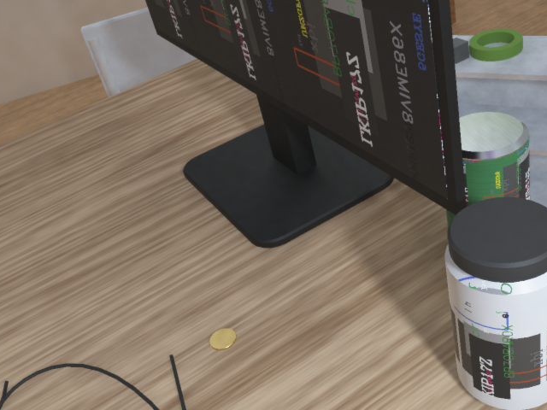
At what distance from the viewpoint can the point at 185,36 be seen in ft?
2.654

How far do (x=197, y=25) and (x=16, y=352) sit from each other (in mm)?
393

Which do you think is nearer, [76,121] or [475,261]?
[475,261]

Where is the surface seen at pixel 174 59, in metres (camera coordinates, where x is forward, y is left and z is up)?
(1.780, 0.261, 0.386)

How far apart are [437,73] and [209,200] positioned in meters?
0.375

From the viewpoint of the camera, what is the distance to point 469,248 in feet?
1.263

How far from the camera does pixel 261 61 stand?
0.636 meters

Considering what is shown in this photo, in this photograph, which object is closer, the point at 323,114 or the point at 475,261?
the point at 475,261

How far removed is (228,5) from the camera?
25.38 inches

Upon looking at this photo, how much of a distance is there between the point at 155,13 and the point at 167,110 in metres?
0.142

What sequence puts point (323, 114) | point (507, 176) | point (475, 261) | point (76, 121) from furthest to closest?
1. point (76, 121)
2. point (323, 114)
3. point (507, 176)
4. point (475, 261)

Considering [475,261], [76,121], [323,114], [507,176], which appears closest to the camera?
[475,261]

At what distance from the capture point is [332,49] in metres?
0.503

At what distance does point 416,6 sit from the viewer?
389mm

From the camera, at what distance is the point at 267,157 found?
767mm

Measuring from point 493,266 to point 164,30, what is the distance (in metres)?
0.630

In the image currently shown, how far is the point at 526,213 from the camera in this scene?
39.9 centimetres

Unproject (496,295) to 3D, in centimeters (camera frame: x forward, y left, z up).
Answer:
(37.9, -12.8, -5.2)

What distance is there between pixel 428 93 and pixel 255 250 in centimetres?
28.0

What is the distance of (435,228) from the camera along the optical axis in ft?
2.005

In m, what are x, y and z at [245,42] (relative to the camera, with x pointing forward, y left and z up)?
(0.649, 0.027, 0.158)

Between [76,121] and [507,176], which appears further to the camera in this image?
[76,121]

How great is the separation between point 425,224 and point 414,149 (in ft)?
0.557
